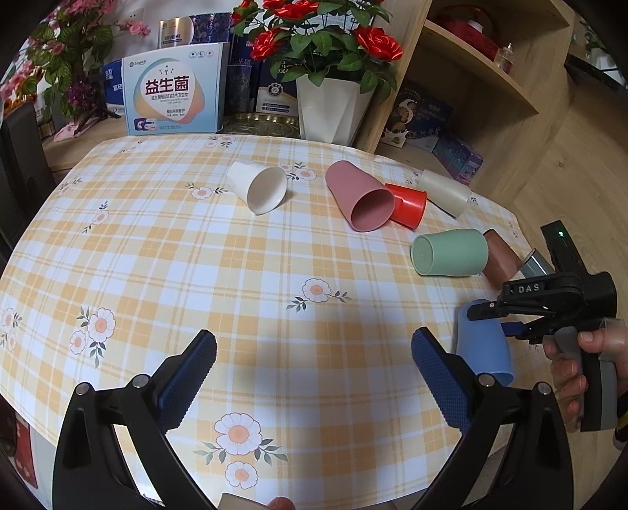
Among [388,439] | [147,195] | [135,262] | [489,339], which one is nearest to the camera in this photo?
[388,439]

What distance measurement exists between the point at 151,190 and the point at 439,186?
0.50m

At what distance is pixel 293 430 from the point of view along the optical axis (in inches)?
6.47

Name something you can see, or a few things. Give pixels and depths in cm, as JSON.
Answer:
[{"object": "pink cup", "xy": [359, 195], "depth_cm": 28.3}, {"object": "white cup", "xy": [259, 188], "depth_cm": 29.5}, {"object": "cream cup", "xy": [446, 192], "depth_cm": 40.2}, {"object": "green cup", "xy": [450, 252], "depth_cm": 27.2}, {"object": "red cup", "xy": [408, 203], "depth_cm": 32.7}, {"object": "blue cup", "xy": [485, 345], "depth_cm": 19.5}]

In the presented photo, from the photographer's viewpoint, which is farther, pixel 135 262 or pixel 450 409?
pixel 135 262

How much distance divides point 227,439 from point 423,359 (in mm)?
164

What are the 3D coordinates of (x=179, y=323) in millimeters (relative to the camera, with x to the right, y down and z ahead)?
(-126, 59, 198)

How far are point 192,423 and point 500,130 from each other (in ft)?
2.97

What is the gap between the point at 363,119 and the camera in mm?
462

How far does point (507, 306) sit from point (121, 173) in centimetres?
58.0

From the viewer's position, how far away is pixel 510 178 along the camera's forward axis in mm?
503

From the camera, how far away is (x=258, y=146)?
42.8 centimetres

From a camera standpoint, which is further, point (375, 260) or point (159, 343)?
point (375, 260)

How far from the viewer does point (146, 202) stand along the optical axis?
280 millimetres

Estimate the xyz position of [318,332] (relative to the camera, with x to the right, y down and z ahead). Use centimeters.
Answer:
(0.6, 7.0, 22.7)

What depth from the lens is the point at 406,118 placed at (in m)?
0.59

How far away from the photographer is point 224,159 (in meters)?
0.38

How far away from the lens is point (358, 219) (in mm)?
338
